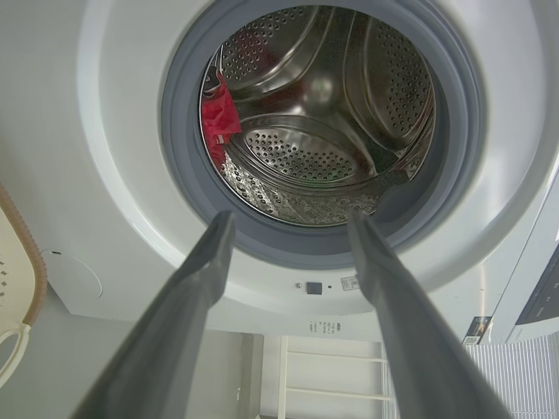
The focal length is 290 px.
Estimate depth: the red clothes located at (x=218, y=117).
Around 16.8 in
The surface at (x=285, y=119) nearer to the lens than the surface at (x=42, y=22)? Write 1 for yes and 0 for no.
0
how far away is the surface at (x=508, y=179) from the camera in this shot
Around 11.2 in
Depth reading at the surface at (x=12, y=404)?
Around 18.3 in
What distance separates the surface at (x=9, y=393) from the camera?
Around 18.2 in
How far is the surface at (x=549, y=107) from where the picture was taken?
Around 9.4 in
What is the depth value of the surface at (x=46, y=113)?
Around 12.8 in
